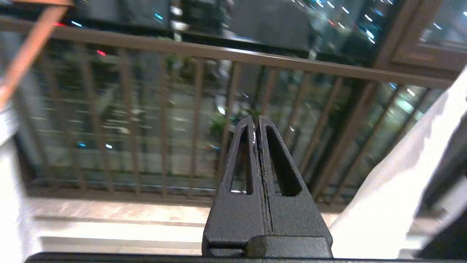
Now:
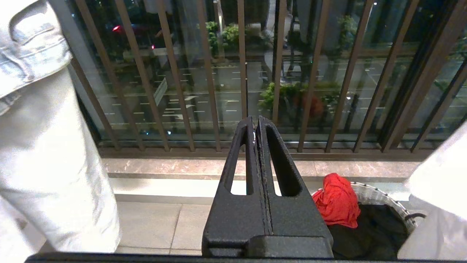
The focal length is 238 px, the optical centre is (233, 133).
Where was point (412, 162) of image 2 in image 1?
[330, 215]
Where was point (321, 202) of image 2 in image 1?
hidden
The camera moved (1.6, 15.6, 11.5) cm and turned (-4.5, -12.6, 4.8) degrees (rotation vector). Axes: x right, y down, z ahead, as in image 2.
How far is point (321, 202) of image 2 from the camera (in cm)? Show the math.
Same point in image 1: hidden, so can't triangulate
Depth by eye ≈ 85.2 cm
